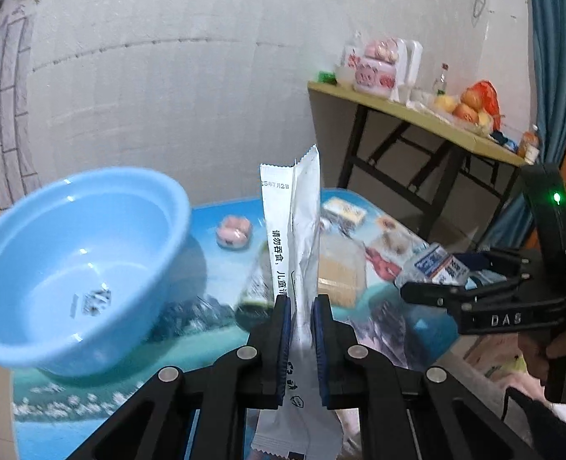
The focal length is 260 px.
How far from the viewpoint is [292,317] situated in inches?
4.32

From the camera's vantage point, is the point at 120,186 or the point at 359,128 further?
the point at 359,128

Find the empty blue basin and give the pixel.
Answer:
(74, 267)

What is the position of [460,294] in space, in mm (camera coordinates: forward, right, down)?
(137, 117, 43)

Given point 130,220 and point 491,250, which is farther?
point 130,220

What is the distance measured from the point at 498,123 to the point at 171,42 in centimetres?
150.9

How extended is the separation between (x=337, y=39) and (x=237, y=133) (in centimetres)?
48.1

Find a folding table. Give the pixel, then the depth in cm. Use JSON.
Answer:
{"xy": [408, 116], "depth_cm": 46.3}

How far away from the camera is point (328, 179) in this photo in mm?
1040

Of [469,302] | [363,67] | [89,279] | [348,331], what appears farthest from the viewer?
[363,67]

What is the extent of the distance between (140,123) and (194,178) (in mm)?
258

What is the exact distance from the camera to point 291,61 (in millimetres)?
687

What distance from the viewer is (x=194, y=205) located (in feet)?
2.76

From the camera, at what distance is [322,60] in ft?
2.36

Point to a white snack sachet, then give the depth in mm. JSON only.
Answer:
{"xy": [293, 225], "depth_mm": 131}

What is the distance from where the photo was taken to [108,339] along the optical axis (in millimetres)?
120

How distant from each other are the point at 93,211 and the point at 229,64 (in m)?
0.59

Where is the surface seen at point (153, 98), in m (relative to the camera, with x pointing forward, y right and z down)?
(0.583, -0.368, -0.364)

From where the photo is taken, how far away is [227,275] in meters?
0.28

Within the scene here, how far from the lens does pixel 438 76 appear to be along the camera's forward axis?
0.94m
